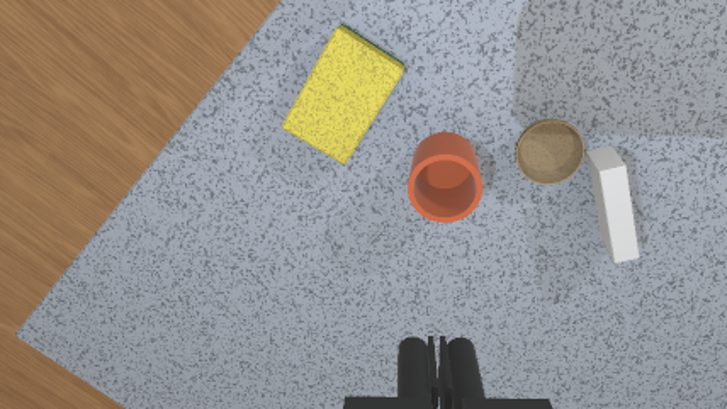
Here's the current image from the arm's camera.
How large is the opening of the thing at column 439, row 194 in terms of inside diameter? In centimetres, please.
5 cm
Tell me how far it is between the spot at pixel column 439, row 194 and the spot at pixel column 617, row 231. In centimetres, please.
14 cm
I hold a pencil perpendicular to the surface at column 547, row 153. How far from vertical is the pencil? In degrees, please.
0 degrees
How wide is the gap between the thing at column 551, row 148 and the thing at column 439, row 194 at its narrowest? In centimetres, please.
3 cm
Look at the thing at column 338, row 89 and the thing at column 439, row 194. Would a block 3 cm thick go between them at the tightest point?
yes
